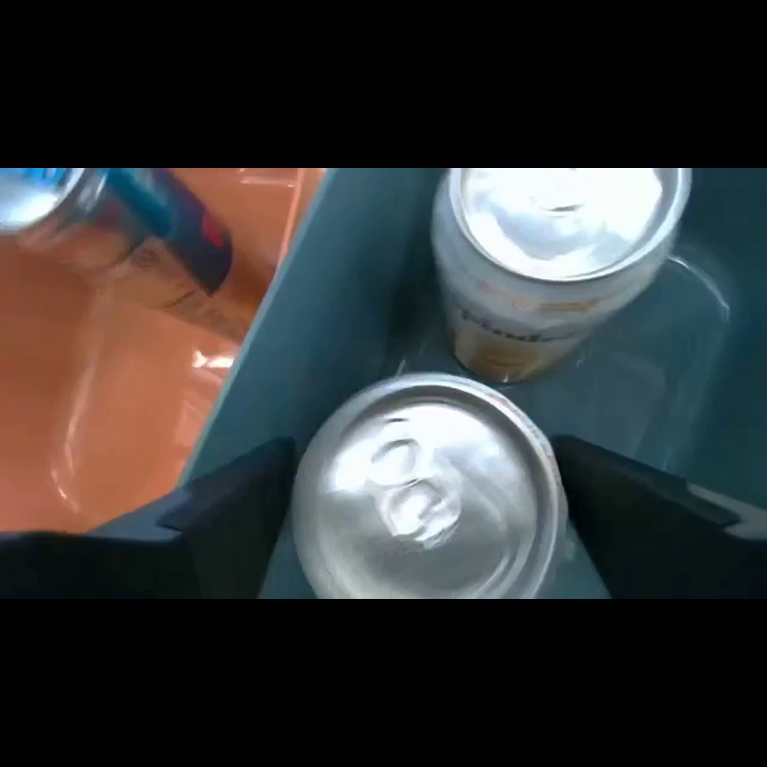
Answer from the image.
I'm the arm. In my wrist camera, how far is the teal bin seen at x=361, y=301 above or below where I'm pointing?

Up: 3.2 centimeters

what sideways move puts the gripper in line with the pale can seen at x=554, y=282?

Right: 3.0 centimeters

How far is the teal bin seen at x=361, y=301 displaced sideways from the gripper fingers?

Left: 2.3 centimeters

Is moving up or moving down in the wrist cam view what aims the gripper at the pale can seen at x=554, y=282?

Up

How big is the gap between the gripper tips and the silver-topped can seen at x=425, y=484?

Approx. 2.1 centimeters

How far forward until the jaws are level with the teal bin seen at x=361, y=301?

Approx. 6.1 centimeters

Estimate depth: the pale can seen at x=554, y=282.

Approx. 9.6 centimeters

